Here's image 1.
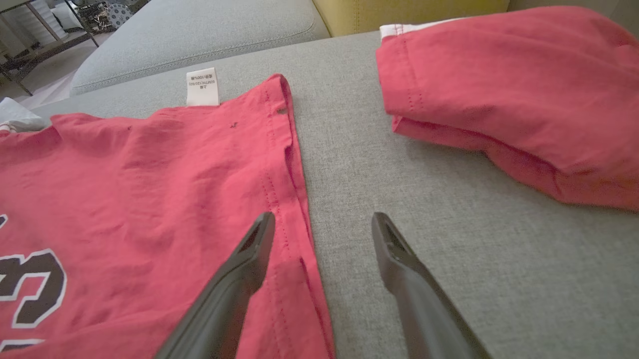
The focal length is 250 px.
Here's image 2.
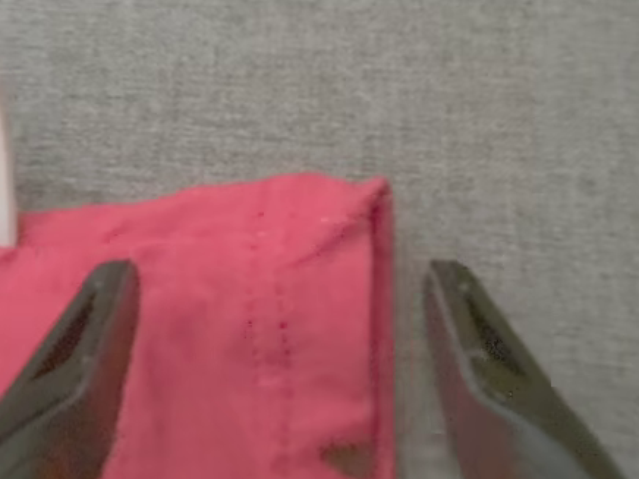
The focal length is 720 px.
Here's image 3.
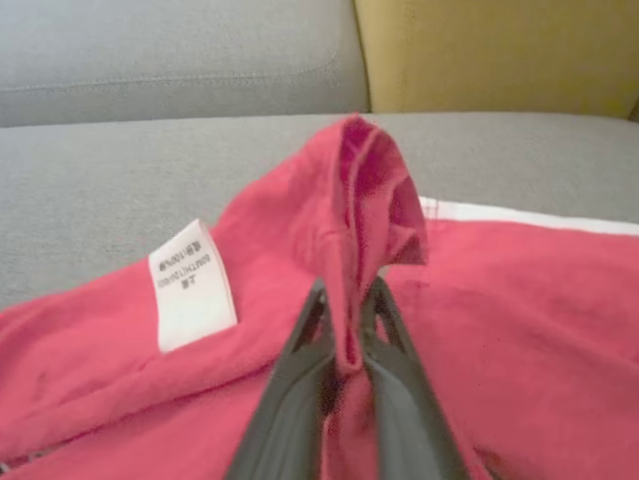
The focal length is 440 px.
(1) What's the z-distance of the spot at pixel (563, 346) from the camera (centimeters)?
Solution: 16.9 cm
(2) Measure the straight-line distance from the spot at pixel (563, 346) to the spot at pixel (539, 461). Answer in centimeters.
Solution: 4.6 cm
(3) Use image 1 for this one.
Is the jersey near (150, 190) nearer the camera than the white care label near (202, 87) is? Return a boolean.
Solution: true
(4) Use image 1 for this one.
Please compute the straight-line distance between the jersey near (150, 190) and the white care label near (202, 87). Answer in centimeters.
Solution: 10.4 cm
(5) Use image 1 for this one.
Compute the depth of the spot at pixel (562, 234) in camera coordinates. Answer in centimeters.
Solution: 11.5 cm
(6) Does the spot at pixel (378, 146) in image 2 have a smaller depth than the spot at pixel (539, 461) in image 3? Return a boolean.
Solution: true
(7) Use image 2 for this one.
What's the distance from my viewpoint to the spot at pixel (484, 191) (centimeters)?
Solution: 13.0 cm
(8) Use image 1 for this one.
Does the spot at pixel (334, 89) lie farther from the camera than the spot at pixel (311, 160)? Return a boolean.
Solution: true
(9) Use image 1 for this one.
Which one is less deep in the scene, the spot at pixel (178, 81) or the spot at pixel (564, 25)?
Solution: the spot at pixel (564, 25)
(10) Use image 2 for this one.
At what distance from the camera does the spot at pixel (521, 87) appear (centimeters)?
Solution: 13.5 cm
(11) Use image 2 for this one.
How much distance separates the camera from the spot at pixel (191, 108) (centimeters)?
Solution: 12.9 cm
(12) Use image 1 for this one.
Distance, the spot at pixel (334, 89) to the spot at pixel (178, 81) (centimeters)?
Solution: 18.6 cm
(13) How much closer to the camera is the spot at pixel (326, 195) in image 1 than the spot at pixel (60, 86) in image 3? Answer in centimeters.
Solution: 36.9 cm
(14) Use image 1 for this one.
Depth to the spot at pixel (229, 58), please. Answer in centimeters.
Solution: 30.4 cm
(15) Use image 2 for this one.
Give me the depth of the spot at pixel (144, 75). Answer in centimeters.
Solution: 13.0 cm
